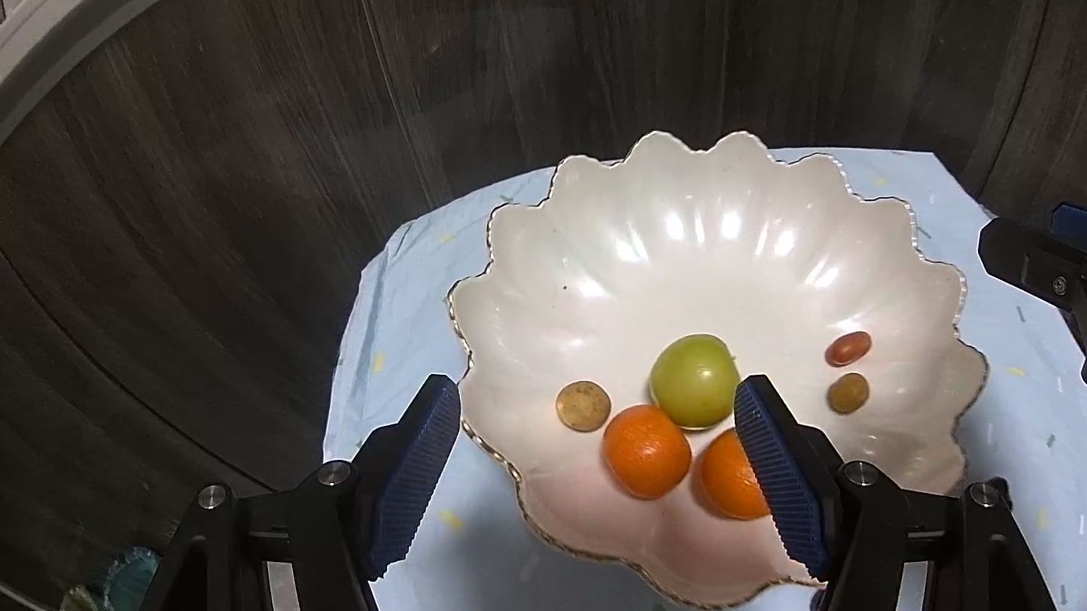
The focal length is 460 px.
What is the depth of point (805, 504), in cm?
7.0
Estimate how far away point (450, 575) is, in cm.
18.5
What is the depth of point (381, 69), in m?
0.318
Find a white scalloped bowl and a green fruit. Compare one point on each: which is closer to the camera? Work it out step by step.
White scalloped bowl: pixel (667, 243), depth ≈ 31.0 cm
Green fruit: pixel (692, 382), depth ≈ 20.7 cm
Depths: 20.7 < 31.0
Answer: green fruit
